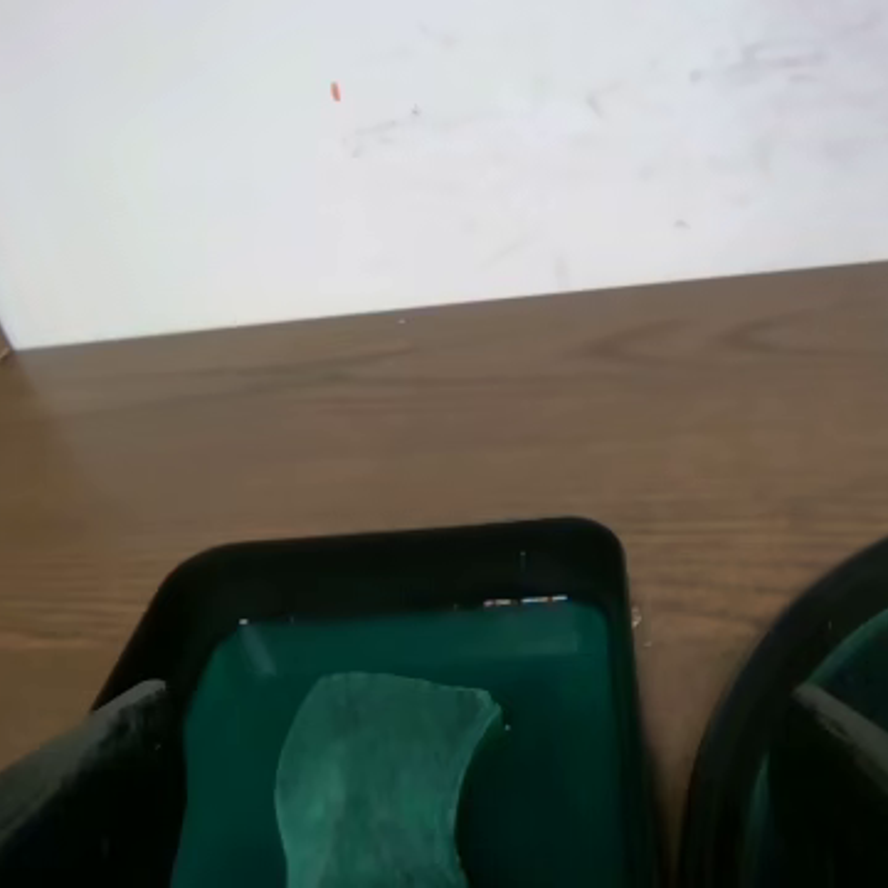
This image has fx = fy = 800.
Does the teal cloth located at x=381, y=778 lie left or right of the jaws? left
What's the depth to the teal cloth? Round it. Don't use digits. twenty-five centimetres
